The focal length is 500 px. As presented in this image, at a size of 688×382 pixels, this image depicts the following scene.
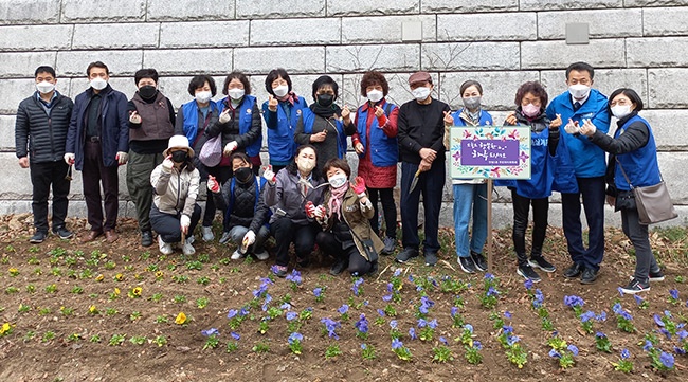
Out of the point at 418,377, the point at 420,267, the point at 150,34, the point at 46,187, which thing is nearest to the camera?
the point at 418,377

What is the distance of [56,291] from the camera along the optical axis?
486 cm

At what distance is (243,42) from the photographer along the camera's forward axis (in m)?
7.48

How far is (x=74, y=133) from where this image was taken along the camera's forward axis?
20.5 ft

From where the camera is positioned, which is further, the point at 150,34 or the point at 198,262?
the point at 150,34

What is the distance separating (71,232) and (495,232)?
5721mm

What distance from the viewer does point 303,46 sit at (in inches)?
291

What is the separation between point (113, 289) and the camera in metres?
4.89

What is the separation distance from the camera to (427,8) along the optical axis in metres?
7.21

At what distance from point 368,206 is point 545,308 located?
189 cm

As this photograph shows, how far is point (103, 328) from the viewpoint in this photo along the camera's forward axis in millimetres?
4105

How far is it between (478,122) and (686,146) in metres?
3.49

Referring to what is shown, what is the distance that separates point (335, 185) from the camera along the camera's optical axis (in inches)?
204

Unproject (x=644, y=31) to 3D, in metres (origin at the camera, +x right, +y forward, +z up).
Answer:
(4.11, 6.79, 2.19)

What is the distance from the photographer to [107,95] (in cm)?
632

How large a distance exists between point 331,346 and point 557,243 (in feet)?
12.5

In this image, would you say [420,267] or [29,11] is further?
[29,11]

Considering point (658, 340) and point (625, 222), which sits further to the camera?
point (625, 222)

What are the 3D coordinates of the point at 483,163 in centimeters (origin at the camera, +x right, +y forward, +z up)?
(139, 494, 27)

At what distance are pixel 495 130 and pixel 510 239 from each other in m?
2.18

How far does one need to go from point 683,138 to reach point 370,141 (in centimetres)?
436

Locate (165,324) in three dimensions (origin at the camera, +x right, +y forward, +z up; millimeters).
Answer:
(-1488, 4133, -1113)

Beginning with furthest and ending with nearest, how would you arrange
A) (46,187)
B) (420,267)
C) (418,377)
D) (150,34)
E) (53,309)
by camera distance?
(150,34)
(46,187)
(420,267)
(53,309)
(418,377)
